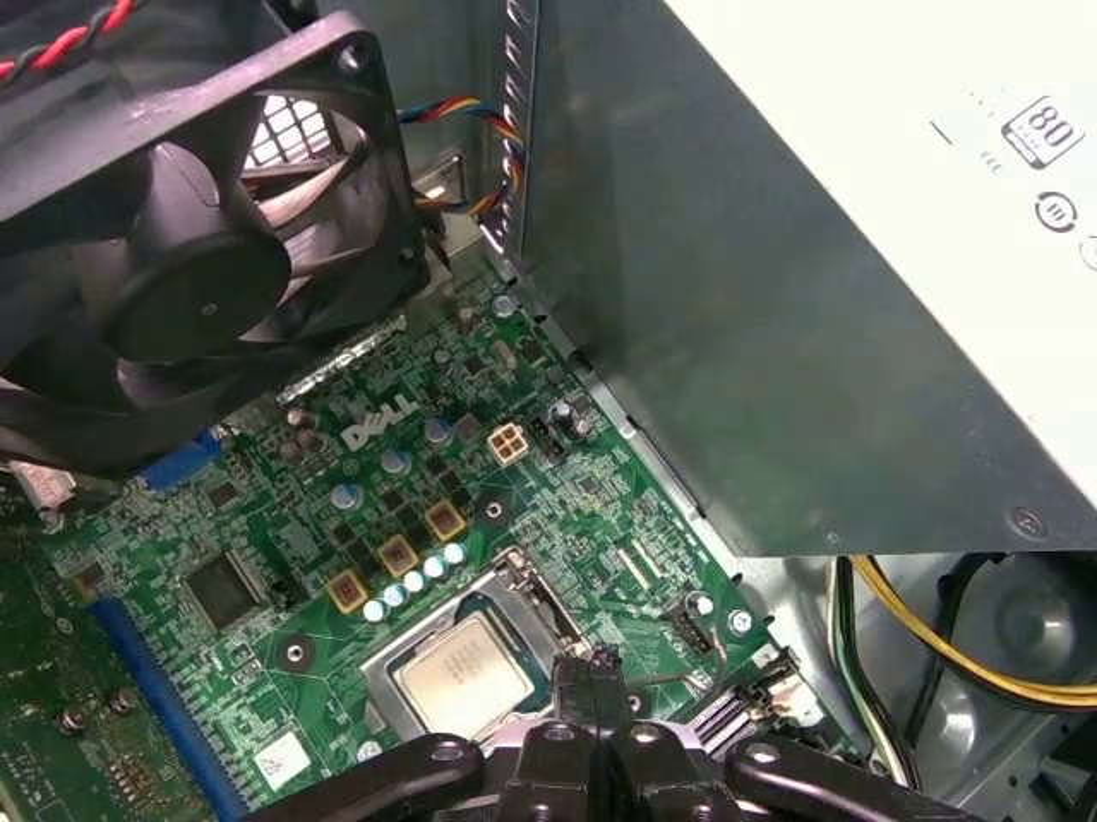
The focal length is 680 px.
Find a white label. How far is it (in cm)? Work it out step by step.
Position in the image: (283, 757)
Opposite edges: (263, 774), (300, 747)
Apparent size = √((300 − 263)² + (774 − 747)²) = 46 px
True size ≈ 1.3 cm
Depth = focal length × true size / apparent size = 680 × 1.3 / 46 = 19.2 cm
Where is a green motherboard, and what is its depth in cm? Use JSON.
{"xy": [360, 569], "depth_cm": 21.5}
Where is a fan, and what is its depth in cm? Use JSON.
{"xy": [165, 295], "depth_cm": 12.0}
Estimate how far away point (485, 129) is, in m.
0.18
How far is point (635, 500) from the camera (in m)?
0.23
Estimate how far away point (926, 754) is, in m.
0.23
